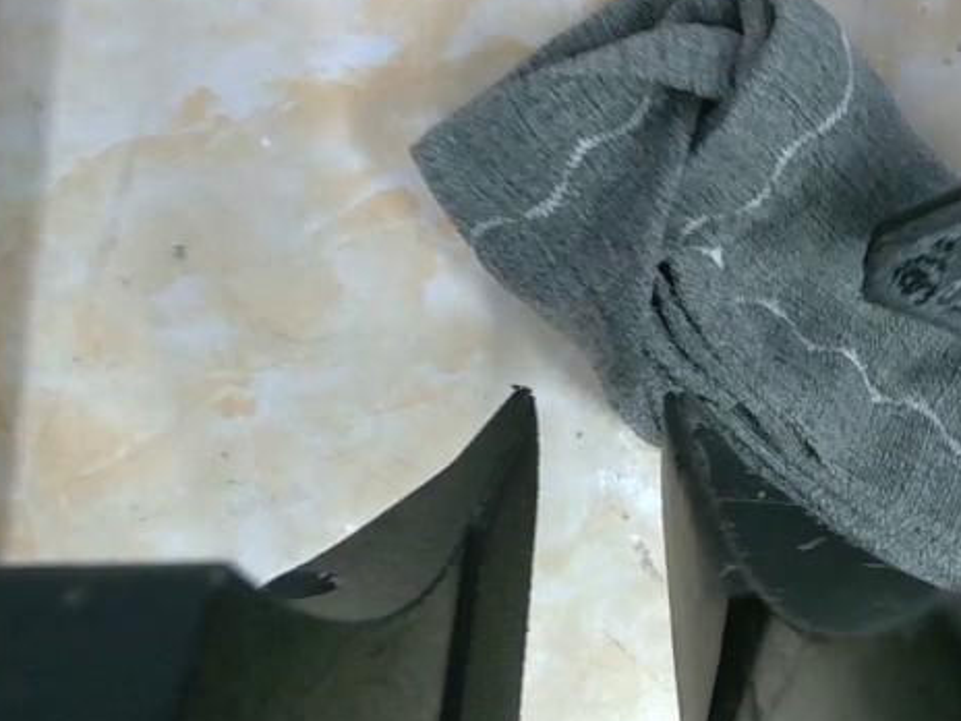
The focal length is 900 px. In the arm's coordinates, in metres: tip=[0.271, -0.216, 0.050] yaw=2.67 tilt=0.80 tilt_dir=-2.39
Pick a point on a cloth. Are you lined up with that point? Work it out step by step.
Cloth: pixel (667, 177)
Spot straight below the gripper: (541, 374)
Offset right in the image ≈ 0.014 m
Offset up in the image ≈ 0.039 m
Image right, in the arm's axes = (cos(yaw), sin(yaw)) = (cos(2.67), sin(2.67)) = (-0.891, 0.454)
Image up, in the arm's axes = (-sin(yaw), cos(yaw)) = (-0.454, -0.891)
Move = offset right · image right + offset up · image up = 0.014 · (-0.891, 0.454) + 0.039 · (-0.454, -0.891) = (-0.030, -0.028) m
New position = tip + move = (0.271, -0.216) + (-0.030, -0.028) = (0.241, -0.244) m
Length of the move = √((-0.030)² + (-0.028)²) = 0.041 m
Lined up (within 0.02 m)? 0.041 ≥ 0.02, so no
